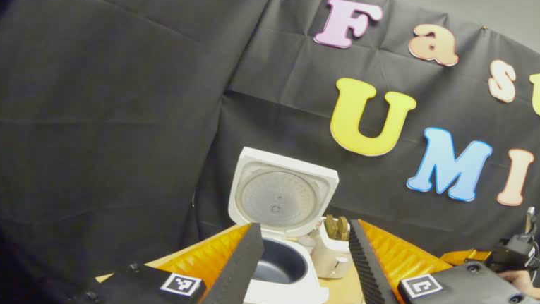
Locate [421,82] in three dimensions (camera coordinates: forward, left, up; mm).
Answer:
(794, -669, 346)

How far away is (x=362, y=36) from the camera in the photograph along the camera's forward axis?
91.6cm

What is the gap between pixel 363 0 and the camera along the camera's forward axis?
91.3 centimetres

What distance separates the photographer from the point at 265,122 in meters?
1.081

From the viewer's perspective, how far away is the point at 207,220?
46.92 inches

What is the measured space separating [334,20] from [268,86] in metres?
0.552

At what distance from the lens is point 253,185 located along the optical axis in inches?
22.85

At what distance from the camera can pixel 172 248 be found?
1.052m

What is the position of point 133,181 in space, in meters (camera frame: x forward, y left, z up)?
(0.792, 0.560, -0.148)

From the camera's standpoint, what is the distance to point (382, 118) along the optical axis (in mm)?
882

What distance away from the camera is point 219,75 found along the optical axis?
1057 mm

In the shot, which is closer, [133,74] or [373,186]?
[133,74]

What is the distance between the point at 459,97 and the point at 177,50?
4.088 ft

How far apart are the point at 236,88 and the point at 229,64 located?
0.152m

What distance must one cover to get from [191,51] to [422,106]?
1.052 meters

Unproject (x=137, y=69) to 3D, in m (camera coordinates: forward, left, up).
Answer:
(0.665, 0.495, 0.313)

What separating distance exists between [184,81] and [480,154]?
53.23 inches

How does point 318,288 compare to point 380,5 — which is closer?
point 318,288

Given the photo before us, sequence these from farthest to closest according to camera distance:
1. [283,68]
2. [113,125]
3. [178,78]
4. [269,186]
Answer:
[283,68] > [178,78] > [113,125] > [269,186]

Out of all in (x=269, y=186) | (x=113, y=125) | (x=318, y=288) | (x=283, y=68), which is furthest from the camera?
(x=283, y=68)

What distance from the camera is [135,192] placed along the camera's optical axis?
2.662 ft

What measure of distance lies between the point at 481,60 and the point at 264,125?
45.80 inches

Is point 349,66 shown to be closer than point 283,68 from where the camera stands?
Yes
